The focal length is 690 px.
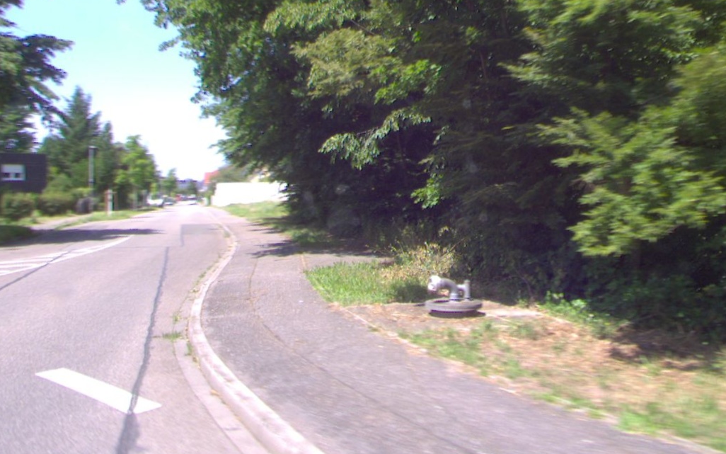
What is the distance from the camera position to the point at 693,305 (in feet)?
23.2

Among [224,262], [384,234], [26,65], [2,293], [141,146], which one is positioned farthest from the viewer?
[141,146]

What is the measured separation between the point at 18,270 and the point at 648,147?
41.1 ft

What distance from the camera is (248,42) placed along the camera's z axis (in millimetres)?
19373

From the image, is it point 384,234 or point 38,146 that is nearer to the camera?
point 384,234

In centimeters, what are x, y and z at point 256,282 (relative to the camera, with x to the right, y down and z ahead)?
(-166, 83, 1119)

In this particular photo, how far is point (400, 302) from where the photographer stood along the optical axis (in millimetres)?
8776

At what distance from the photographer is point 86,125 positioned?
229ft

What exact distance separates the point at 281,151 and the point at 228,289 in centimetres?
1609

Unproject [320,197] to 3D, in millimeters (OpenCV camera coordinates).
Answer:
(-1328, -939, 22853)

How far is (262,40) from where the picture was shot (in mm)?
19844

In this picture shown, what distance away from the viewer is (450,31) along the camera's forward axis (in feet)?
26.2

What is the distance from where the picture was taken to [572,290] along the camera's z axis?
834 cm

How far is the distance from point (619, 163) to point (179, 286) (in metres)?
8.15

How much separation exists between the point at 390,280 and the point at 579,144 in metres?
4.60

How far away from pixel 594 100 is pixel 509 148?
214 cm

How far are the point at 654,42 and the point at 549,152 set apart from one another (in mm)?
1802

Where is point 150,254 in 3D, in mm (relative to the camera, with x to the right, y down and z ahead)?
(-5184, 636, 17548)

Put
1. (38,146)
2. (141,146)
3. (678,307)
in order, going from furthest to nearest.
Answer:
(38,146) → (141,146) → (678,307)

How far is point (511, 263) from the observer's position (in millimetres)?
9750

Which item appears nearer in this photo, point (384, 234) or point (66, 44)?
point (384, 234)

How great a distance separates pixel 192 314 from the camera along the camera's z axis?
8.54 meters

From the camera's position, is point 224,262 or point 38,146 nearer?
point 224,262
